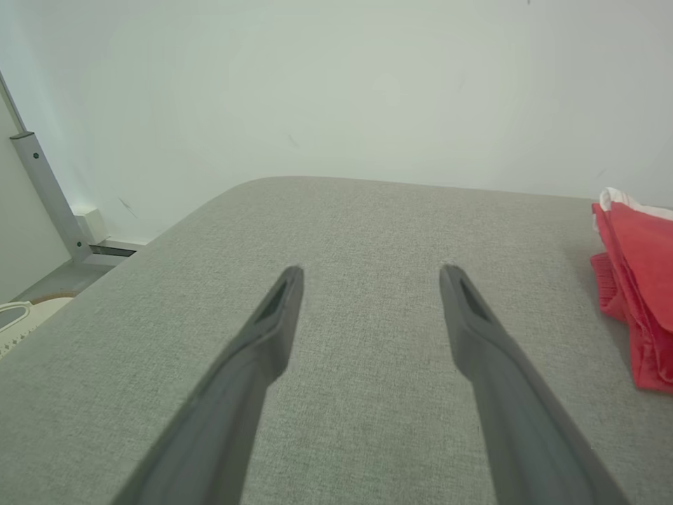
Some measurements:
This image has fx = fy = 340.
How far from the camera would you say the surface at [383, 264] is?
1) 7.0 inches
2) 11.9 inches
2
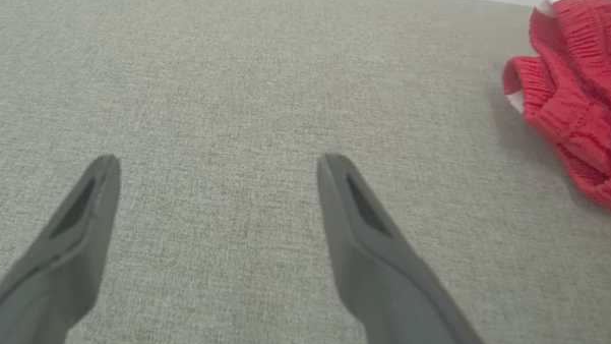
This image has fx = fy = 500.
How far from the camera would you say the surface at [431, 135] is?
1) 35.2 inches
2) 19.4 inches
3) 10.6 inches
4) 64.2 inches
3
